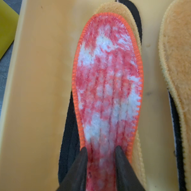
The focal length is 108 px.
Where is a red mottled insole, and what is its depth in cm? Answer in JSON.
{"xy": [108, 79], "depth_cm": 9.9}
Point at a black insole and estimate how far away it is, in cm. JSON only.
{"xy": [69, 136], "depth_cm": 11.8}
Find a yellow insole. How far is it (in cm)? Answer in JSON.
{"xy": [132, 28], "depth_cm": 11.4}
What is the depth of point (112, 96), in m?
0.095
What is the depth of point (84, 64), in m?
0.110
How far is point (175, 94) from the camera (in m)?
0.100
